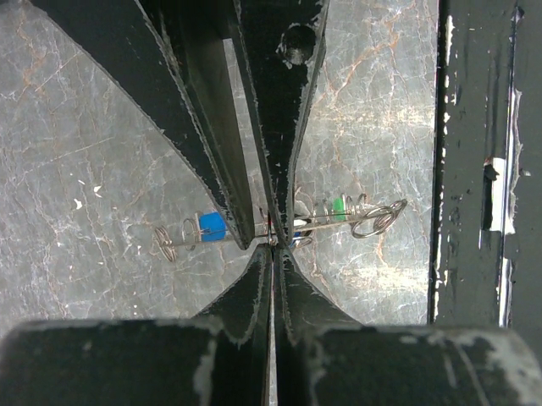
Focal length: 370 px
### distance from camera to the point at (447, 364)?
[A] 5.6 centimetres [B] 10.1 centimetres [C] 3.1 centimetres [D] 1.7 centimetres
C

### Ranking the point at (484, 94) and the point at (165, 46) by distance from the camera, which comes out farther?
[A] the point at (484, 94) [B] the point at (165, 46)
A

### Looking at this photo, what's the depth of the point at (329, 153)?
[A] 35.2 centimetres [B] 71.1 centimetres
A

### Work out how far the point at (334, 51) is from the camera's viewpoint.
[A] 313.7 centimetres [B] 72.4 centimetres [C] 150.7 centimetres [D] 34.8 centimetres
D

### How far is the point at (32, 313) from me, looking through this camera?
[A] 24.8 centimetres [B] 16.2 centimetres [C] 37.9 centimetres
C

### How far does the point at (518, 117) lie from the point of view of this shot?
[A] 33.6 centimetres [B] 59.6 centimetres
A

